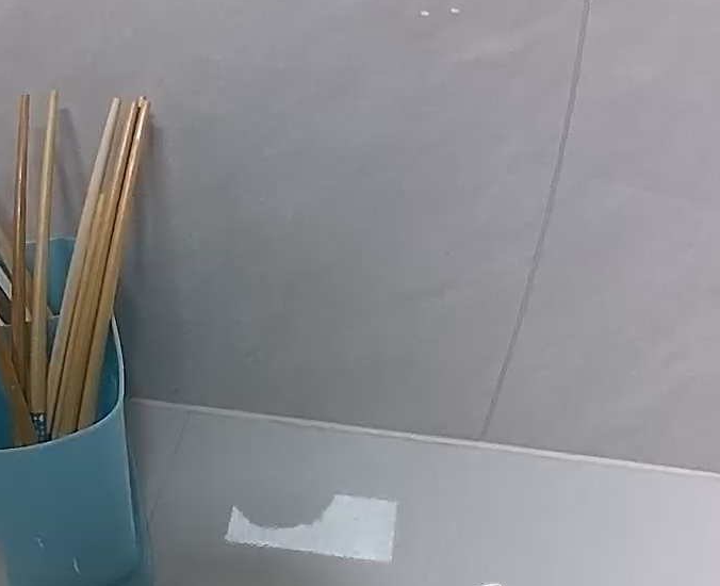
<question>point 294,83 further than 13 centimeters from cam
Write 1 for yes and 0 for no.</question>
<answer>1</answer>
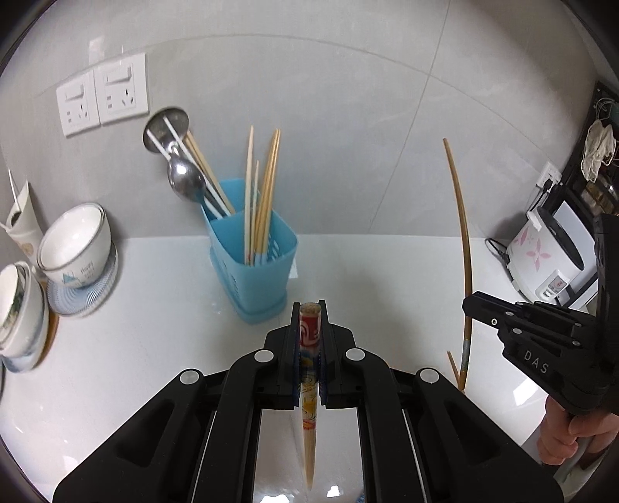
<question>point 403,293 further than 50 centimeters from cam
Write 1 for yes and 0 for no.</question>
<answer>0</answer>
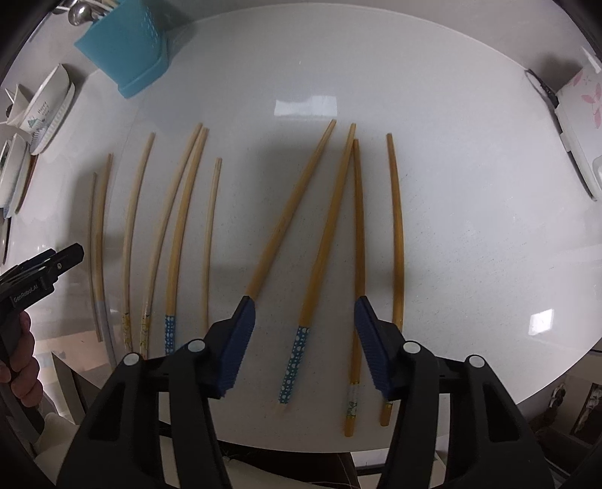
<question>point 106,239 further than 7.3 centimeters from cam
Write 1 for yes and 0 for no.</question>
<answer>1</answer>
